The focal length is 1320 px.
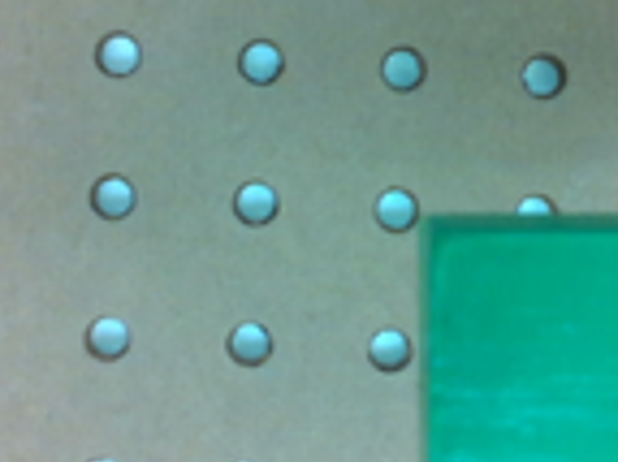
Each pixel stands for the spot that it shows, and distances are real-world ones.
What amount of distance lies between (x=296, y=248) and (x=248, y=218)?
1.0 centimetres

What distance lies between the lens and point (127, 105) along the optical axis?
238mm

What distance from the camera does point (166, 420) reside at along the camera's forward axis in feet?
0.794

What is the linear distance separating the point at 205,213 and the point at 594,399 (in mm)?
130

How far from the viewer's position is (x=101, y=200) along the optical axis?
24.1cm

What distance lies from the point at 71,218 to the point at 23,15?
0.121ft

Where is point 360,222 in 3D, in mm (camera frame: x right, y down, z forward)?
(9, -2, 239)

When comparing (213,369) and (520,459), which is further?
(213,369)

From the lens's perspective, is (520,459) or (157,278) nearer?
(520,459)

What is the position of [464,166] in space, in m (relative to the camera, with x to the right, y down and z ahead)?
(0.028, -0.012, 0.237)

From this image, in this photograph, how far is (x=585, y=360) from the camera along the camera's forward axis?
4.63 inches

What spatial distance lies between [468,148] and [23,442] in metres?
0.096

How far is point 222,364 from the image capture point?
24.1 cm

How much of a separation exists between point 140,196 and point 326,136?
0.035m

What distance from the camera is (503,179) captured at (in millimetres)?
237

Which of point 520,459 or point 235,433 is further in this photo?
point 235,433

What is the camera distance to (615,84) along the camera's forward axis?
23.6cm

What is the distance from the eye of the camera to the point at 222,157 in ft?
0.782

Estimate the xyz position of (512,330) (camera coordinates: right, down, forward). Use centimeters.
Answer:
(1.8, 0.9, 11.8)

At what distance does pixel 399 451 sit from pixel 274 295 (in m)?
0.036

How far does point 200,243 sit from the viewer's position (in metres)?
0.240
